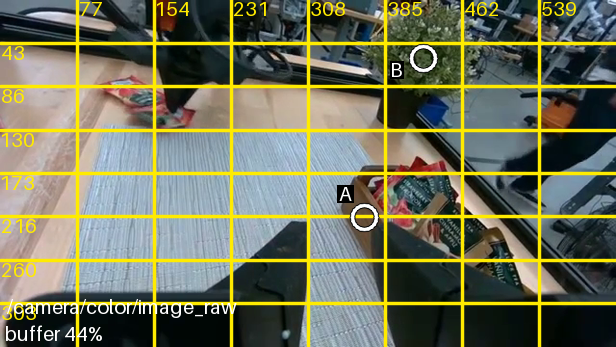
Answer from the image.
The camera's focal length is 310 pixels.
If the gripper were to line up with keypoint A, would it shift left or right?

right

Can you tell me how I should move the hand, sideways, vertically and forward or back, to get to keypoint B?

15.9 centimeters to the right / 5.3 centimeters up / 40.8 centimeters forward

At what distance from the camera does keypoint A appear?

33.3 centimeters

